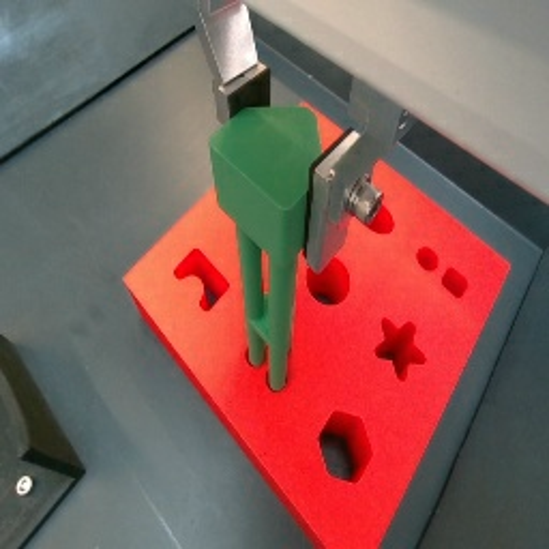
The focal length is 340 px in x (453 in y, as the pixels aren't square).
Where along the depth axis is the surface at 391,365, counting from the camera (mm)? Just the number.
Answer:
244
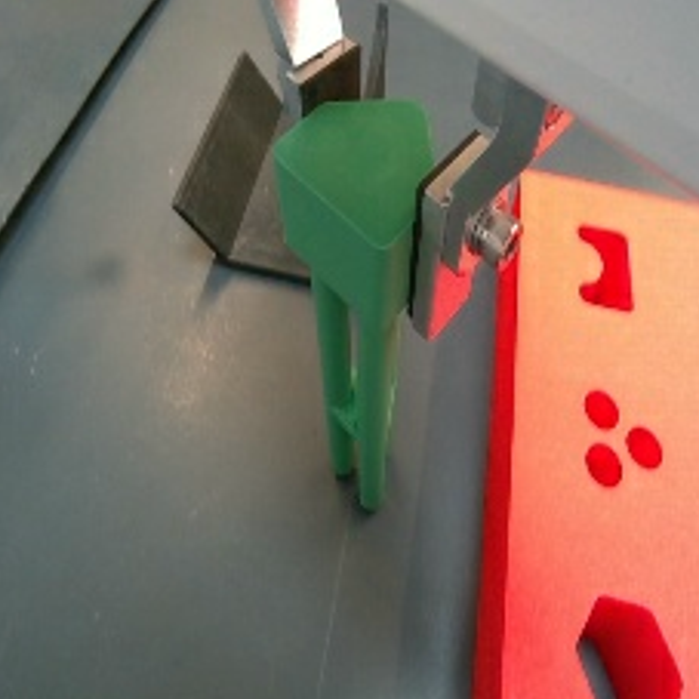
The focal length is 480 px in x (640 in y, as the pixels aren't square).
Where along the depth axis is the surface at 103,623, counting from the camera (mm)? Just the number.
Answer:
222
